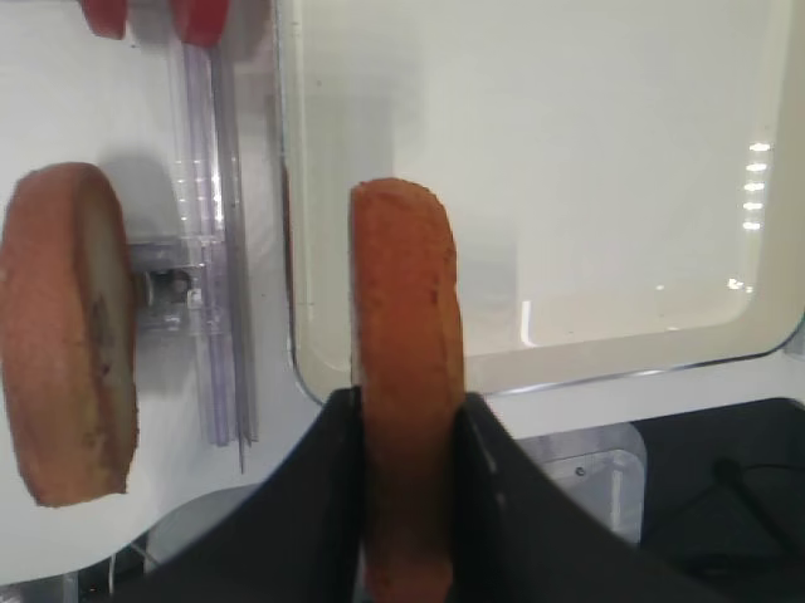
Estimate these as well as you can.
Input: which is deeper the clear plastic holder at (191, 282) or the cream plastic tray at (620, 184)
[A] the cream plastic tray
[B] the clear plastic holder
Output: A
